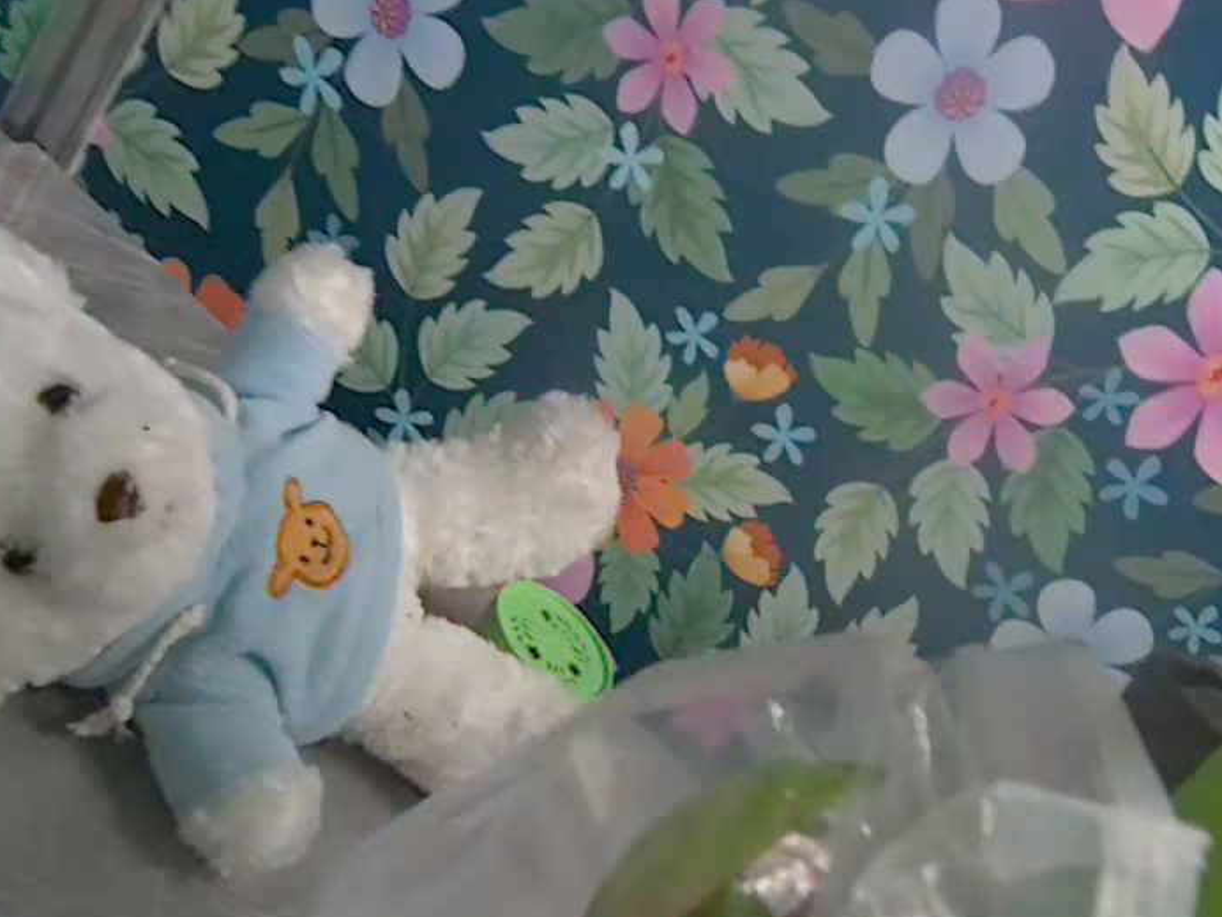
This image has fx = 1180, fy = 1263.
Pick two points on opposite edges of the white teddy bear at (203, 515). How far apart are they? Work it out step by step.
True span ≈ 17.8 cm
Opposite edges: (122, 719), (312, 245)
Span in the image = √((312 - 122)² + (719 - 245)²) = 511 px
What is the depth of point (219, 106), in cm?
67.1
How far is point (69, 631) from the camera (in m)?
0.368
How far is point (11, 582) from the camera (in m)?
0.354
